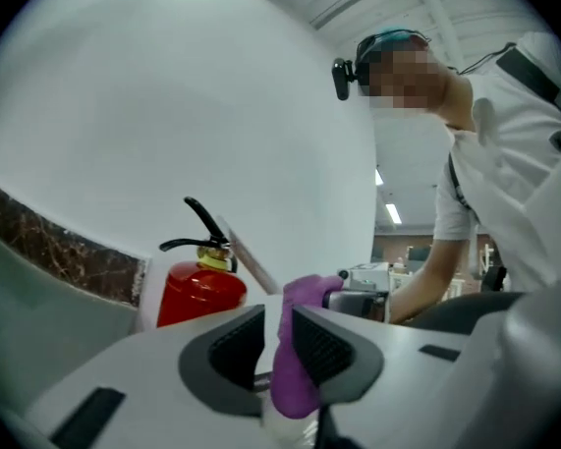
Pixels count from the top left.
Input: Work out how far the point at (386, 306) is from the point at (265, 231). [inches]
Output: 11.9
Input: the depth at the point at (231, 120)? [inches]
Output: 13.0
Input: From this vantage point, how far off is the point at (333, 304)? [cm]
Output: 12.8
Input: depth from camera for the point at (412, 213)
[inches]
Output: 142.8
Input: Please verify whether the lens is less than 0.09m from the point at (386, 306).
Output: Nope
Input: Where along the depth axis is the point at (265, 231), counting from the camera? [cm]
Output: 38.0
